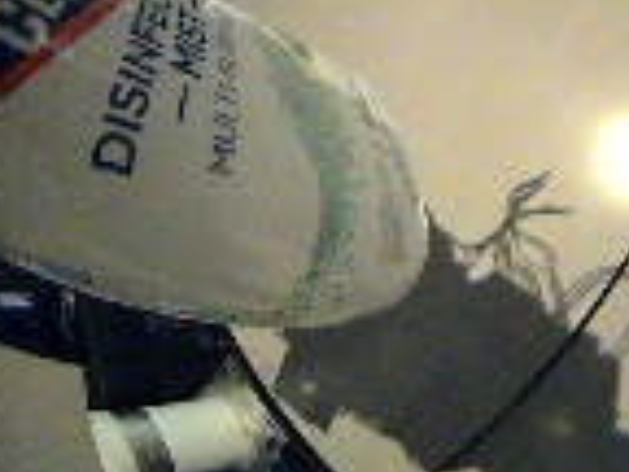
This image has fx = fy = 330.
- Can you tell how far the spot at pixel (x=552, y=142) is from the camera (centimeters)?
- 18.1 centimeters
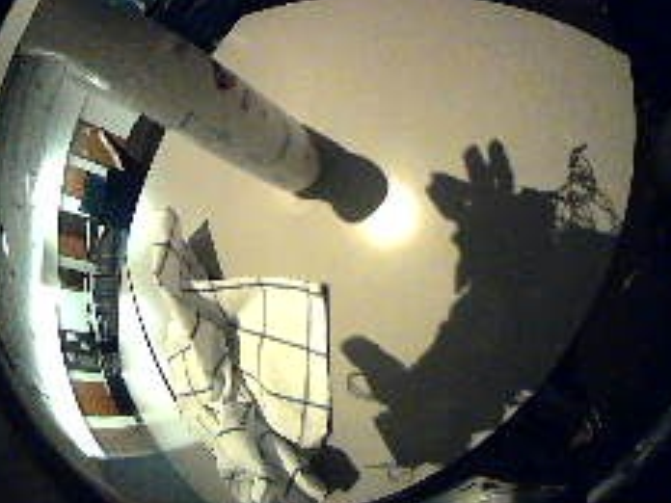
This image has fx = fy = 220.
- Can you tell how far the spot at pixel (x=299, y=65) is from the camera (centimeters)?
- 21.9 centimeters
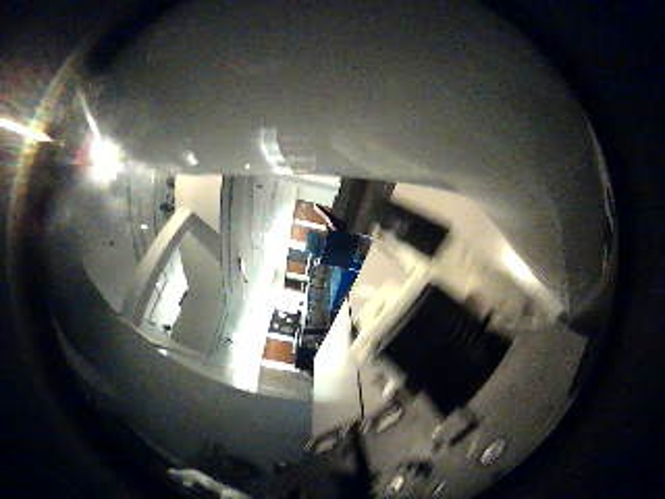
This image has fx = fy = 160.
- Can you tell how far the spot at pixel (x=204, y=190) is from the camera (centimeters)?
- 291.2 centimeters
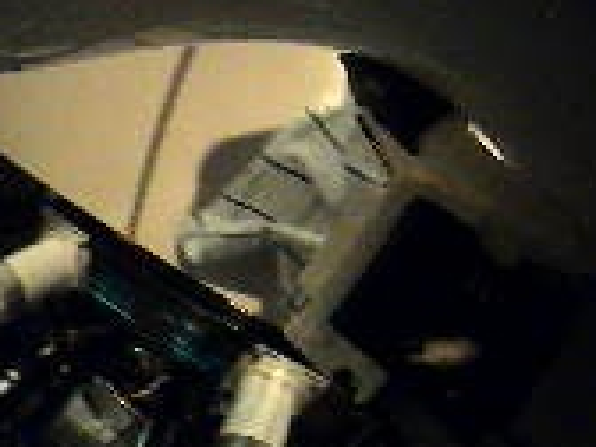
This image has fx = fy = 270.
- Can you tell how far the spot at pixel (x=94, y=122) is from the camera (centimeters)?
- 27.0 centimeters
